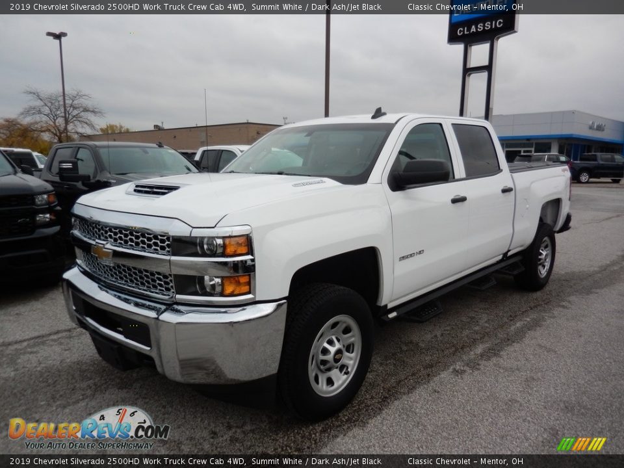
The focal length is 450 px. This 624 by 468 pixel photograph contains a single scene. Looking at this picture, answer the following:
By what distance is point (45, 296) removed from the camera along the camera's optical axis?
5.20 m

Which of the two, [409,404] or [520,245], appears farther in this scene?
[520,245]

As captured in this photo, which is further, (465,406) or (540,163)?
(540,163)

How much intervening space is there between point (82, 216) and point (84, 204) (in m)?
0.09

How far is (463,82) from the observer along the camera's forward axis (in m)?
13.1

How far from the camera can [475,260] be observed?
409 centimetres

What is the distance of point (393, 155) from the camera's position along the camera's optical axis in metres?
3.22

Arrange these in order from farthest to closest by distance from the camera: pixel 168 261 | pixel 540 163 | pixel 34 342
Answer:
pixel 540 163, pixel 34 342, pixel 168 261

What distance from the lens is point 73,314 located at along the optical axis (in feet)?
9.60

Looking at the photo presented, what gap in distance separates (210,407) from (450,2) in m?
13.9

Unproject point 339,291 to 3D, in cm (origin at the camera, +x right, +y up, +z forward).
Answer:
(16, -34, 265)

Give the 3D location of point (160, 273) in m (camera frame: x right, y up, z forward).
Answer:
(-0.80, -0.21, 2.38)

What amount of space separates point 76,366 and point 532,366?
3504 mm

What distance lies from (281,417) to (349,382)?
1.57 feet

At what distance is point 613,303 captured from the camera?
4953mm

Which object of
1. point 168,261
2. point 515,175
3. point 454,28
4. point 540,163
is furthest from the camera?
point 454,28

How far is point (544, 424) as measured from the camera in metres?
2.71

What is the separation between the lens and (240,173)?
11.9 ft

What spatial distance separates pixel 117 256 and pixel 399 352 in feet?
7.67

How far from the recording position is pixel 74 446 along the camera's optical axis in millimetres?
2561

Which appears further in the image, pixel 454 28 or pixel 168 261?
pixel 454 28

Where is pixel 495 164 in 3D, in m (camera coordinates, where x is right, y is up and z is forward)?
(1.82, 0.69, 4.46)

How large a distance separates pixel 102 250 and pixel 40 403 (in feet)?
3.95
